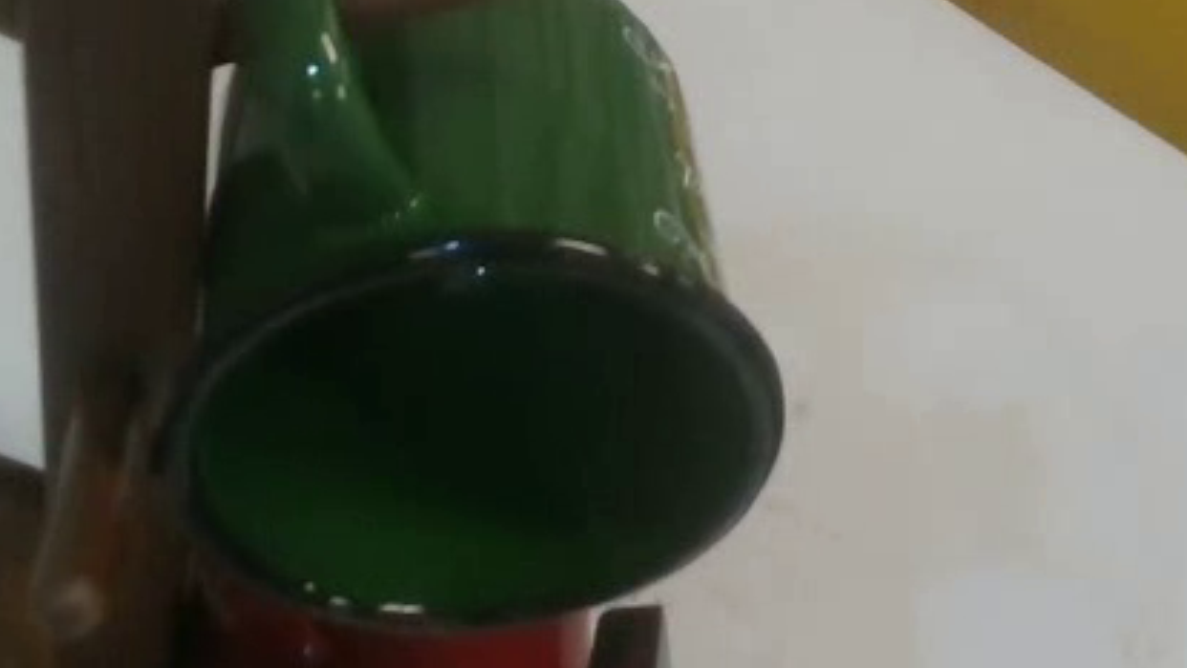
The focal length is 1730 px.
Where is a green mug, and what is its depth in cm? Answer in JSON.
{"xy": [480, 399], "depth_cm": 30.1}
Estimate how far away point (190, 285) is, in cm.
25.7
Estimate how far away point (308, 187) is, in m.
0.23
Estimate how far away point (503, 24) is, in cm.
26.1
